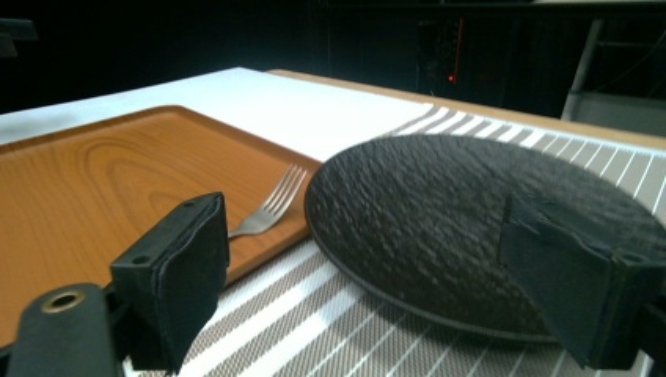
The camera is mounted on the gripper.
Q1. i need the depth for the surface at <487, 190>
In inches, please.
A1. 9.9

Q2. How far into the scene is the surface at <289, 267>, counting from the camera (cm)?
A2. 21.0

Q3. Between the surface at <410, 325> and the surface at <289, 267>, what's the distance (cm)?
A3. 7.9

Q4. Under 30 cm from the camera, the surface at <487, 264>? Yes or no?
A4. Yes

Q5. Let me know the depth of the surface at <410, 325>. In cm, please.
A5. 16.9

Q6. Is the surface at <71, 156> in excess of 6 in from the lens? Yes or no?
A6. Yes

